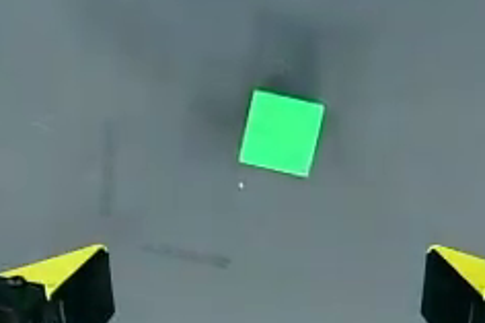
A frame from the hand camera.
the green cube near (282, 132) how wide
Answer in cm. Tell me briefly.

Around 2.8 centimeters, I'd say.

